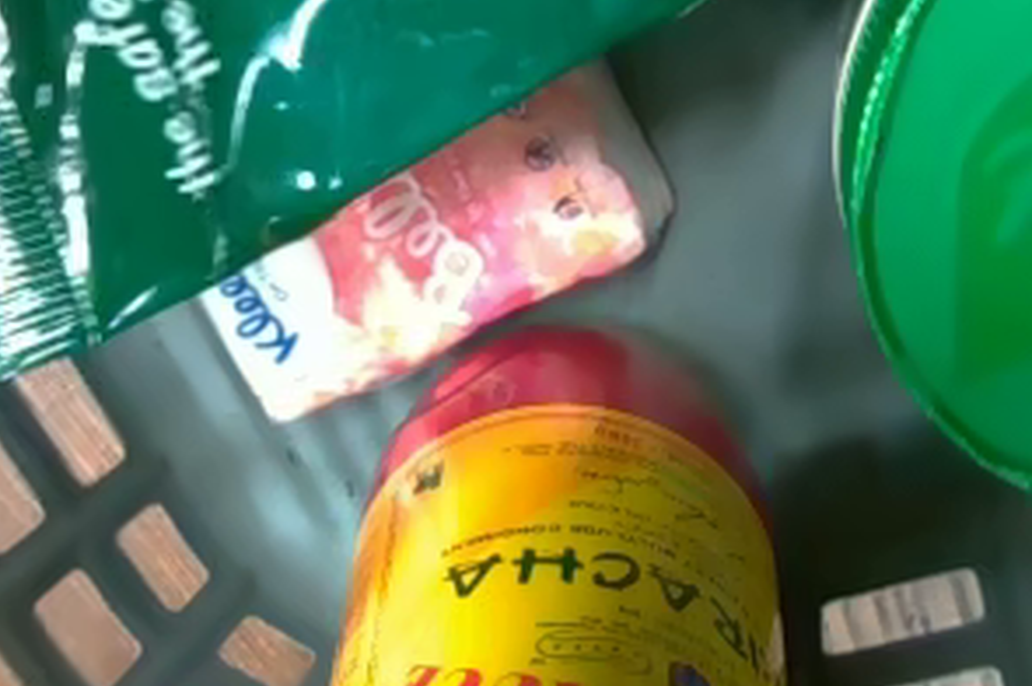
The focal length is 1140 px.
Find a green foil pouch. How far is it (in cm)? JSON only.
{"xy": [173, 22], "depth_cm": 12.5}
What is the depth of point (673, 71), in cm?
17.6
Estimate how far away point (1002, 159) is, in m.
0.094
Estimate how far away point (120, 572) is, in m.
0.205
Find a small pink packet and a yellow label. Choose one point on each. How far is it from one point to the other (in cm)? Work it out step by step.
Small pink packet: at (529, 208), depth ≈ 16.4 cm
Yellow label: at (561, 673), depth ≈ 9.6 cm
Difference across the image ≈ 5.5 cm
Depth difference = 16.4 - 9.6 = 6.8 cm
Distance = √(difference across the image² + depth difference²) = √(5.5² + 6.8²) = 8.7 cm
